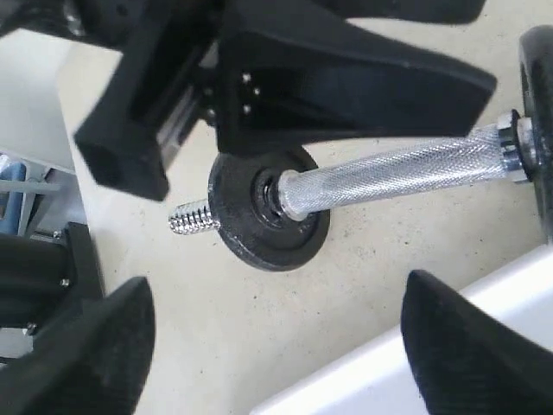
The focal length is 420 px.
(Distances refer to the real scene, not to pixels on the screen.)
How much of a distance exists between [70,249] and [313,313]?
1.022ft

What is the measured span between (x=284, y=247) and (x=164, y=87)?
0.520 feet

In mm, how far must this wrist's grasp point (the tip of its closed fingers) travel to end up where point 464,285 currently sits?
150

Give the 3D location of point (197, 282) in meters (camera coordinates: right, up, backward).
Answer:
(-0.067, -0.082, -0.367)

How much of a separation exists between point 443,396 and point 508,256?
0.167m

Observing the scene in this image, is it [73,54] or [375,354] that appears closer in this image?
[375,354]

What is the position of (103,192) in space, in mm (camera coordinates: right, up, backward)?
(-212, -6, -526)

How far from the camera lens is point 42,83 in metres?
0.744

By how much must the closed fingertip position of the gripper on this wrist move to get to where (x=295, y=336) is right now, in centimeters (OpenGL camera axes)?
(1.2, -6.7, -16.8)

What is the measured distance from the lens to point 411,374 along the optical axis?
0.096 meters

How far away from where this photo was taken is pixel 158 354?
107mm

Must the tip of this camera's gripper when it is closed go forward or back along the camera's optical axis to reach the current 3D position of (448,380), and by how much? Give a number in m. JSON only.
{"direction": "back", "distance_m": 0.042}

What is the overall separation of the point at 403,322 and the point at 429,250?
159 millimetres

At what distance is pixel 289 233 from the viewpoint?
272mm

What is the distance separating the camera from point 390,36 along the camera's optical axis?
31.5 cm

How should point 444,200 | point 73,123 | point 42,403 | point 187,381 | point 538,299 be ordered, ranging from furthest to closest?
1. point 73,123
2. point 187,381
3. point 444,200
4. point 538,299
5. point 42,403

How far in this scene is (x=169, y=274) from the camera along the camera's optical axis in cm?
39.5

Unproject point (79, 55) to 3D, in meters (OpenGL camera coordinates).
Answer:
(-0.329, 0.220, -0.720)

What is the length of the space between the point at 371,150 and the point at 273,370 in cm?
16.4

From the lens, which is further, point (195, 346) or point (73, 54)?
point (73, 54)

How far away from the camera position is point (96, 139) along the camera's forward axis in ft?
0.390

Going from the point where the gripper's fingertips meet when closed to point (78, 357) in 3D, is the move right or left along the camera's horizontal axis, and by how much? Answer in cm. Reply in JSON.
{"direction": "left", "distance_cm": 3.7}

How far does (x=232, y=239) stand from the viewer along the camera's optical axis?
0.810ft

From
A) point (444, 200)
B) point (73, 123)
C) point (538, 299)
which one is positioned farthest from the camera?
point (73, 123)

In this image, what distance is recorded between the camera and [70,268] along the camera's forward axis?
1.491ft

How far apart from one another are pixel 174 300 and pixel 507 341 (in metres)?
0.336

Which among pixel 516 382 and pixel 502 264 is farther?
pixel 502 264
